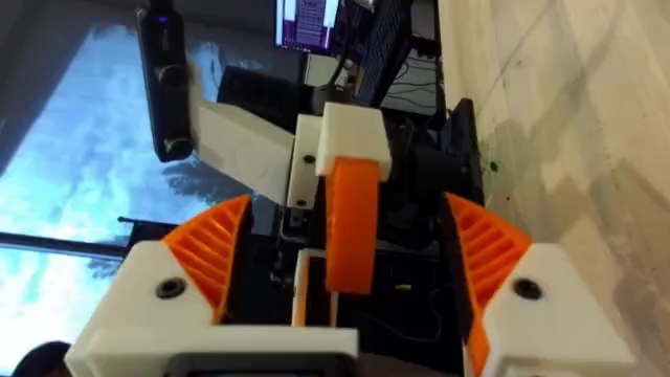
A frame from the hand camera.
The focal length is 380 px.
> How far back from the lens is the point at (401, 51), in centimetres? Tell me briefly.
That's 85.3 centimeters.
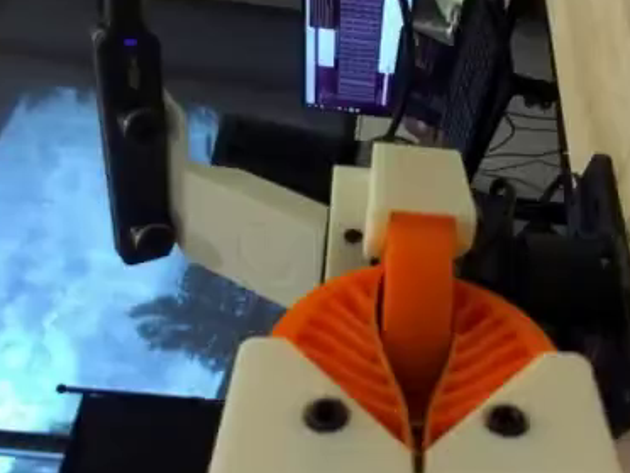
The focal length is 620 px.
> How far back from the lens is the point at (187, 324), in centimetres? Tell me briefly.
That's 237.3 centimeters.
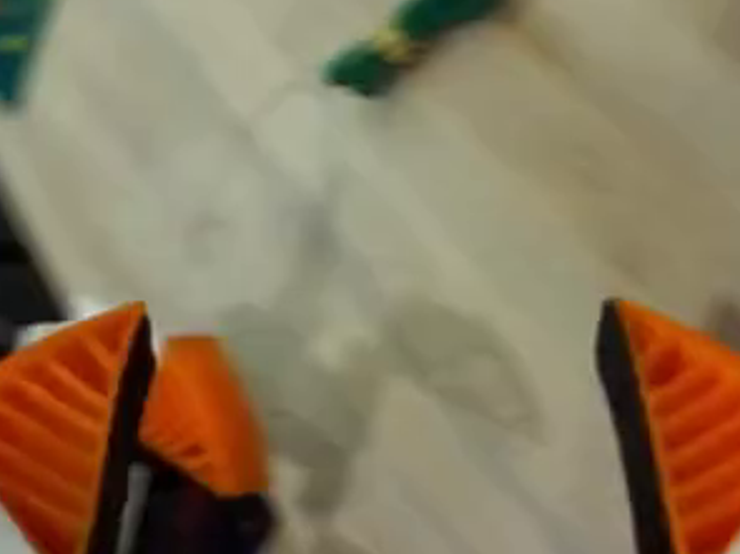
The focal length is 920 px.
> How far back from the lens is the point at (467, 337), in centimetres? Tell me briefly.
That's 44.1 centimeters.
